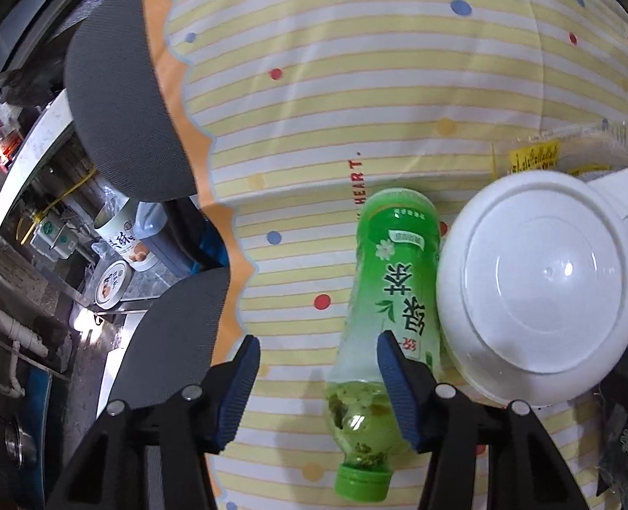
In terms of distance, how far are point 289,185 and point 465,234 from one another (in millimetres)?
145

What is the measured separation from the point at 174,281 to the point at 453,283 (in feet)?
2.91

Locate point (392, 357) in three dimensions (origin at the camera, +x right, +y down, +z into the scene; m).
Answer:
(0.030, 0.039, 0.096)

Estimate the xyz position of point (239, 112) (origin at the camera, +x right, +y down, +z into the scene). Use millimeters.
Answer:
(-59, -113, 187)

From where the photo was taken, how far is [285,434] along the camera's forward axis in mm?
162

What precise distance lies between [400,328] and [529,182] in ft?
0.35

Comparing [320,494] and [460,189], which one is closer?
[320,494]

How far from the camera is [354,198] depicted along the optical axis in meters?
0.22

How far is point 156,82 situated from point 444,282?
264 millimetres

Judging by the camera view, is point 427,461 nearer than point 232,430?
No

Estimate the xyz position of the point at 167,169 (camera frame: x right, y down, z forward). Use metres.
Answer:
(-0.142, -0.086, 0.226)

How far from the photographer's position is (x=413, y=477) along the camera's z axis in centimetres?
11.9

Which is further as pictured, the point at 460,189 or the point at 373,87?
the point at 460,189

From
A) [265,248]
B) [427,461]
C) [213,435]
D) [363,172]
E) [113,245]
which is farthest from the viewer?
[113,245]

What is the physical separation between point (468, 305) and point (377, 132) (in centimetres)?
13.6

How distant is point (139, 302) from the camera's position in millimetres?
828

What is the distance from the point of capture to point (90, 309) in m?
0.88

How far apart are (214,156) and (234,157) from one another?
20 mm

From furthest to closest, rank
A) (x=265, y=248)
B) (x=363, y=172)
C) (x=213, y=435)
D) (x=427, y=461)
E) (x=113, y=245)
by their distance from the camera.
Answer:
(x=113, y=245) > (x=265, y=248) > (x=363, y=172) > (x=427, y=461) > (x=213, y=435)

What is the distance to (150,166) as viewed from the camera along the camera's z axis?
0.729ft

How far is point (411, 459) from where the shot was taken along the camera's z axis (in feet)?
0.42

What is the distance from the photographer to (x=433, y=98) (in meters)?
0.15

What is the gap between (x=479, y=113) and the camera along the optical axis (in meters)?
0.15
